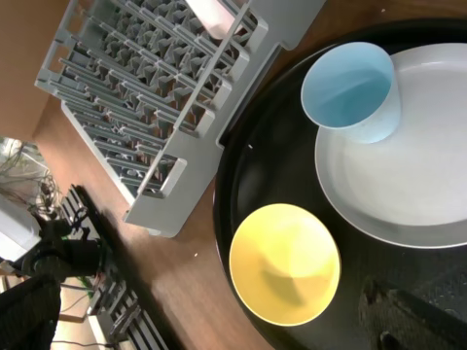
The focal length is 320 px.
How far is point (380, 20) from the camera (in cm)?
34.7
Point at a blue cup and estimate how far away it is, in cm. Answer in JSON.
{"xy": [350, 91], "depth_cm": 31.6}
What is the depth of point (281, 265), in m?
0.36
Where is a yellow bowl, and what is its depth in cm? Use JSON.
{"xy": [283, 261], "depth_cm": 36.3}
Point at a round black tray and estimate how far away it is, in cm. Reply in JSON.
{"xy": [465, 277], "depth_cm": 26.2}
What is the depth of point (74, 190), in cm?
67.0
